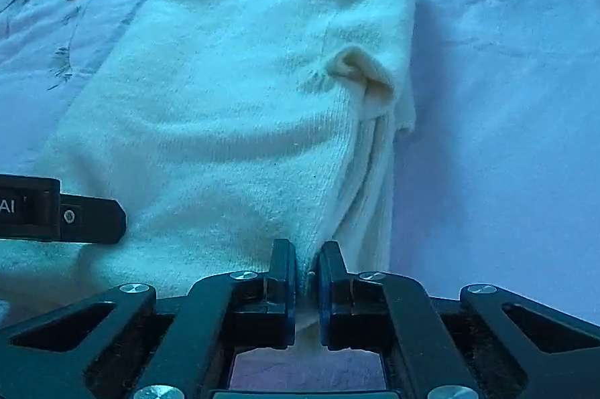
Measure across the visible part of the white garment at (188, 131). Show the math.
Physical size: about 17.0 cm
Edge pixels: (51, 137), (412, 123)
Size in the image = sqrt((412 - 51)^2 + (137 - 123)^2) = 361 px
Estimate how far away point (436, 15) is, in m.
0.309
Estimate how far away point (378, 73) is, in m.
0.203
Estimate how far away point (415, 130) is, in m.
0.239
